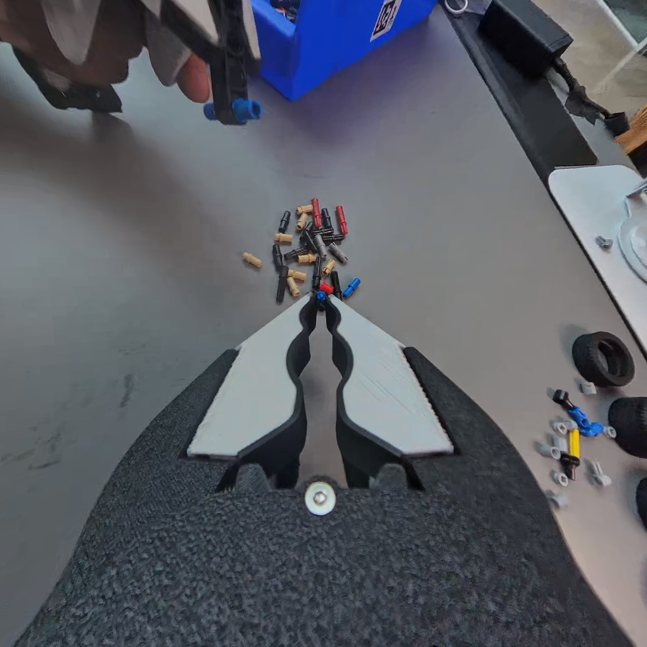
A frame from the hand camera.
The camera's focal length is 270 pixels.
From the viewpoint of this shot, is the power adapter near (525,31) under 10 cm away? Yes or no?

No

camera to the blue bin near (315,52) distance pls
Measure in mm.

203 mm

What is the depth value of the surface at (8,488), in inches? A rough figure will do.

5 in

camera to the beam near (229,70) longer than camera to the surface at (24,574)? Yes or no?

No

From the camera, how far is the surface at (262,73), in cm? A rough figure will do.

22 cm

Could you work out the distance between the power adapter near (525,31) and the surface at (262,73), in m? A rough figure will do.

0.34 m

